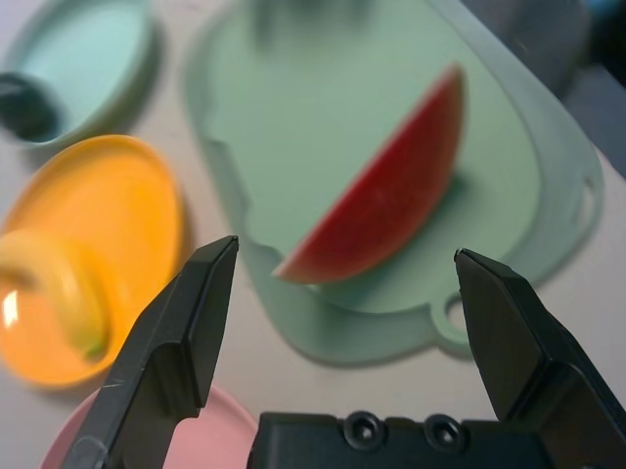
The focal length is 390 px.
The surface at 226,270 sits 111 millimeters from the camera.
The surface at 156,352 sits 76 millimeters from the camera.
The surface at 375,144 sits 254 millimeters from the camera.
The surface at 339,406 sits 220 millimeters from the camera.
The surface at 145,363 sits 73 millimeters from the camera.
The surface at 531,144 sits 216 millimeters from the camera.
